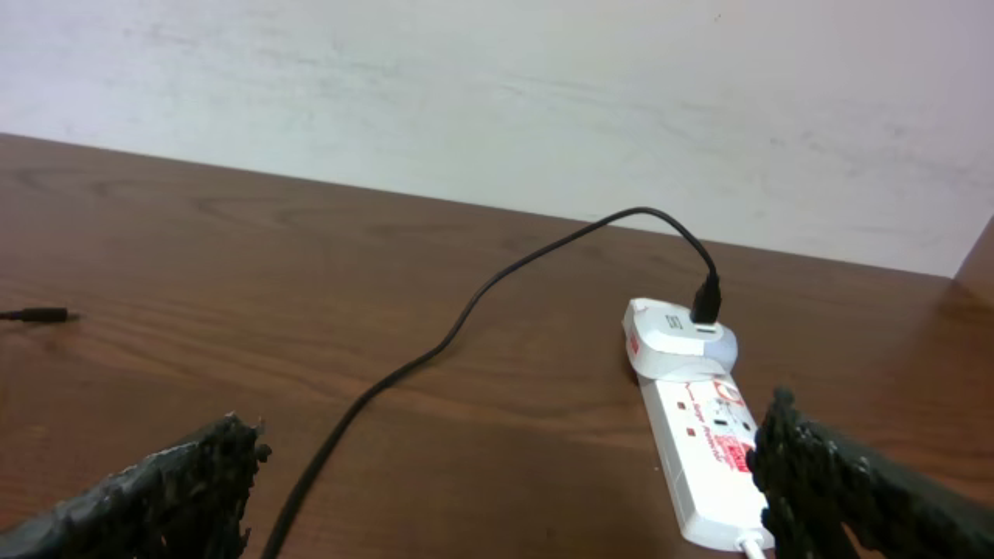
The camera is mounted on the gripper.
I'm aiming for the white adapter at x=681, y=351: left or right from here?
right

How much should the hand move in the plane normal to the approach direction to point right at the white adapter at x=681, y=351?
right 0.123 metres / down 0.111 metres

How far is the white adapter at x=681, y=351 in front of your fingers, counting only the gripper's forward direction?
0.210 metres

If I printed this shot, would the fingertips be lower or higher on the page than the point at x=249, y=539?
higher

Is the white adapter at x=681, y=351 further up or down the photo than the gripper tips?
up

